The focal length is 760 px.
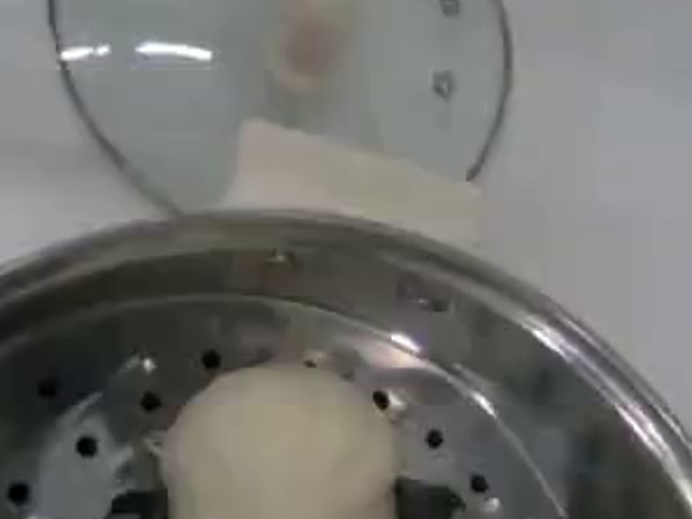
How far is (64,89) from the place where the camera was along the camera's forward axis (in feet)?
1.34

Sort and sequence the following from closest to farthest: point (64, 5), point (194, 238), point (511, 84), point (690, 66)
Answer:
point (194, 238)
point (64, 5)
point (511, 84)
point (690, 66)

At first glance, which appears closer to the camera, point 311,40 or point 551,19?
point 311,40

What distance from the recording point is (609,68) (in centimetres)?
54.8

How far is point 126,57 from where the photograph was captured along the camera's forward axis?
1.400ft

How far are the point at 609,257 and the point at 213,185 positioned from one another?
0.26 meters

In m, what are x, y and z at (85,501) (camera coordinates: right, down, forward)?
(-0.081, 0.075, 0.224)

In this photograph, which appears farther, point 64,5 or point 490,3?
point 490,3

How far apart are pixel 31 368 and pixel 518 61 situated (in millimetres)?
395

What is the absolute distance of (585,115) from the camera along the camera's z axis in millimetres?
531

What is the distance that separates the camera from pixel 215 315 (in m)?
0.24

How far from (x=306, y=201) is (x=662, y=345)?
14.17 inches

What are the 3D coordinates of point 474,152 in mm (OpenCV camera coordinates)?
(76, -64, 483)

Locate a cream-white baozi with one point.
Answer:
[278, 461]

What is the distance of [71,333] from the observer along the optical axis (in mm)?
228

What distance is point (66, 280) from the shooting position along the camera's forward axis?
8.26 inches

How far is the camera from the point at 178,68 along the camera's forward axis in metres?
0.44

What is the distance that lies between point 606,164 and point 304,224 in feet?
1.21
